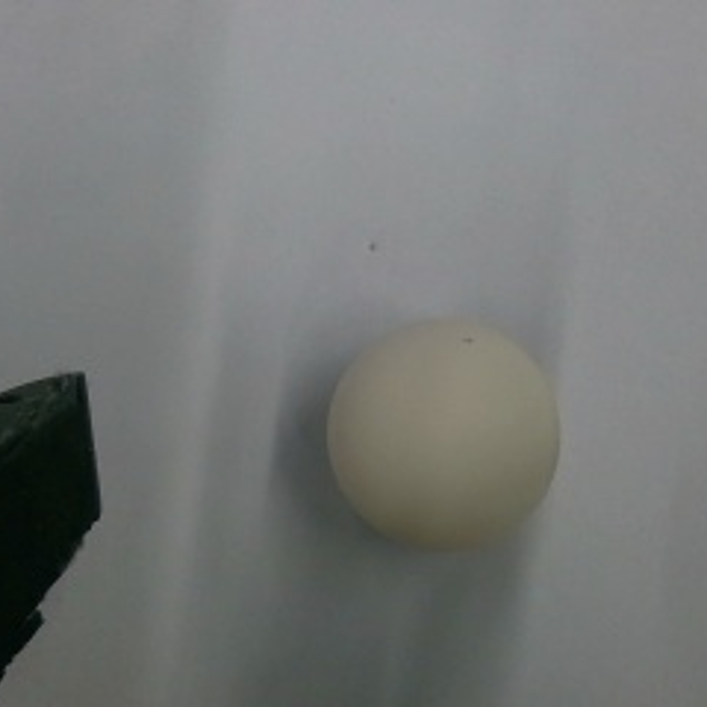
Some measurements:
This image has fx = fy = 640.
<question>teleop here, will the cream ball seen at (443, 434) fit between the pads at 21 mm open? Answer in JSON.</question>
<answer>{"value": false}</answer>
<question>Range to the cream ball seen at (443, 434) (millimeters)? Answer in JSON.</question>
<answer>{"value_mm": 99}</answer>
